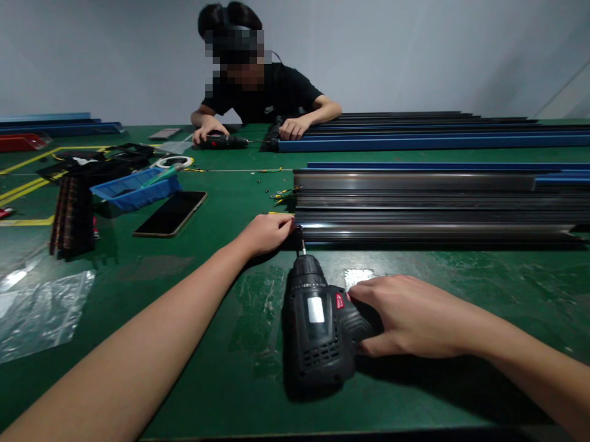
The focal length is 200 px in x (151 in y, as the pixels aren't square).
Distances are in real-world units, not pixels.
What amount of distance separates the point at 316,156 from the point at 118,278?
2.100 feet

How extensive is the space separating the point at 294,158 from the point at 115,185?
1.569 ft

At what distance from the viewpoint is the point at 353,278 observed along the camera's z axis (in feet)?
0.966

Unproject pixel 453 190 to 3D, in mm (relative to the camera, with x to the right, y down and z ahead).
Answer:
(337, -87, 411)

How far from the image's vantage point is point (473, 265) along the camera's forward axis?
305 mm

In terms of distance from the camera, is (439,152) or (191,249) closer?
(191,249)

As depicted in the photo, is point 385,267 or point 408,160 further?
point 408,160

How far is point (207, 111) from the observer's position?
880 millimetres

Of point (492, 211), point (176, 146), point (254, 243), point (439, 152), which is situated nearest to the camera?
point (254, 243)

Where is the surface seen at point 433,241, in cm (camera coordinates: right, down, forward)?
(24.3, 4.9, 34.2)

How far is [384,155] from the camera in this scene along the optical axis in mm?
645

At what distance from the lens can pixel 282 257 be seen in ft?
1.076

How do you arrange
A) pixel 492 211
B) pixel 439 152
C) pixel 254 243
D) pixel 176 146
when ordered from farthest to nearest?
pixel 176 146 → pixel 439 152 → pixel 492 211 → pixel 254 243

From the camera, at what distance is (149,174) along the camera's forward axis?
0.485 m

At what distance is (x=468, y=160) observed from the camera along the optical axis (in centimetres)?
63.8

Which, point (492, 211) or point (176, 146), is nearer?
point (492, 211)

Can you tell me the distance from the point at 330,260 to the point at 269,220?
131 mm

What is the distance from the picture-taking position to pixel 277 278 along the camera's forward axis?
0.972ft

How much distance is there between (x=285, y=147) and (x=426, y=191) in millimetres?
459

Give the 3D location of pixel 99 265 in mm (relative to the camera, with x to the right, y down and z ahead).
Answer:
(-311, 94, 324)

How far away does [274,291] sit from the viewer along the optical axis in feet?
0.922

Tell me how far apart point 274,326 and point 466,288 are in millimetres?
271

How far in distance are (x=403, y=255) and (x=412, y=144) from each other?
21.48 inches
